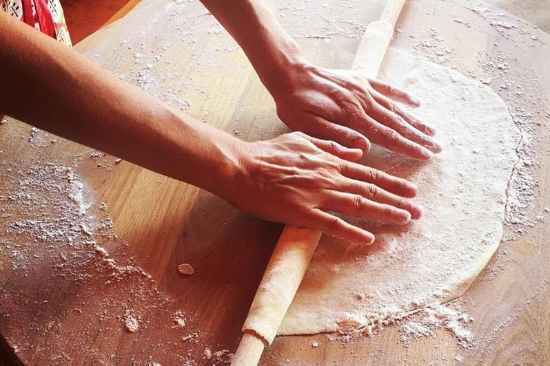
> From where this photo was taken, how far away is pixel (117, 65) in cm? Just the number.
85.8
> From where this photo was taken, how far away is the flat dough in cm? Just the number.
73.1
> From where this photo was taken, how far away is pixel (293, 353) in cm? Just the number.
65.5
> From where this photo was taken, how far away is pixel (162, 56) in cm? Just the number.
87.3
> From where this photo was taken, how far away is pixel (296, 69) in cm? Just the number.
80.0
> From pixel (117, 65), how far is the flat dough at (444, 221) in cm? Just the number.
40.0
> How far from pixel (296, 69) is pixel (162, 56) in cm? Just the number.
17.1
